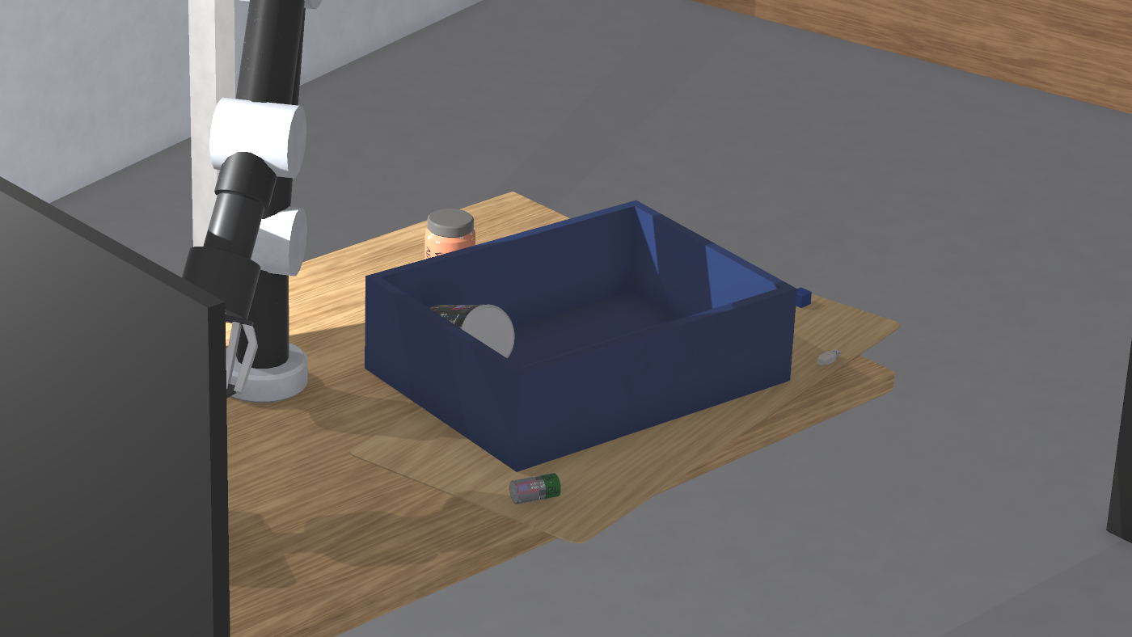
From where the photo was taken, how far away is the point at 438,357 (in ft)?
11.13

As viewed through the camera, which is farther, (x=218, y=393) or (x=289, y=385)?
(x=289, y=385)

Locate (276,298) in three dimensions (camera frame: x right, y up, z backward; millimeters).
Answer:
(-328, 22, -3415)

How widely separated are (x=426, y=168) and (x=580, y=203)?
0.36m

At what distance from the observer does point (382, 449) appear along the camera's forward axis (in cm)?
335.5

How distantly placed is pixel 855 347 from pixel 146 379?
106.1 cm

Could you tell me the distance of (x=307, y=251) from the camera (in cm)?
598.6

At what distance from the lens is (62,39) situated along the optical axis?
6.04m

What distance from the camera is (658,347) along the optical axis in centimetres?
338.2

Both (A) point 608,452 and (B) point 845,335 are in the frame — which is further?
(B) point 845,335

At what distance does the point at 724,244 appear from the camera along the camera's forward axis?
19.969 feet

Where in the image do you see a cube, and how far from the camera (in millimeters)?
(803, 297), 3712 millimeters

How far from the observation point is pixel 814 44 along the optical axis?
7.12 meters

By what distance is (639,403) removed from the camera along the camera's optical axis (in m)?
3.40

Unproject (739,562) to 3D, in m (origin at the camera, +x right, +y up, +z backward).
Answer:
(0.286, -0.402, -4.960)

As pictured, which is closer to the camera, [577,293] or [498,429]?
[498,429]

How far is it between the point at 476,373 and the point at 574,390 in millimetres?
110

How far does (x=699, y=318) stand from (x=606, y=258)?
30.7cm

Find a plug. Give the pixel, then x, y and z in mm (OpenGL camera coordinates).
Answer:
(828, 357), at (312, -47, -3575)
